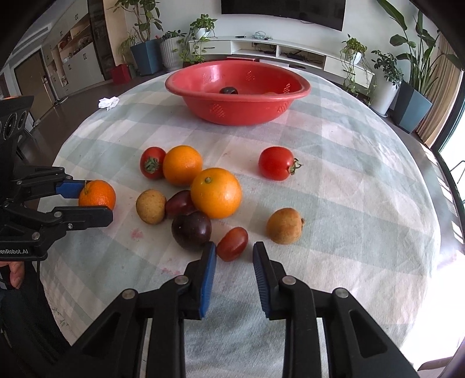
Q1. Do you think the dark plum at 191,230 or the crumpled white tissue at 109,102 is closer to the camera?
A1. The dark plum, by the look of it.

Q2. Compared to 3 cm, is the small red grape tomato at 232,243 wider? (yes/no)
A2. No

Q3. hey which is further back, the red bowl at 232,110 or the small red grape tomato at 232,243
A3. The red bowl is deeper.

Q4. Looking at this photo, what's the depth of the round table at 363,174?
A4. About 0.170 m from the camera.

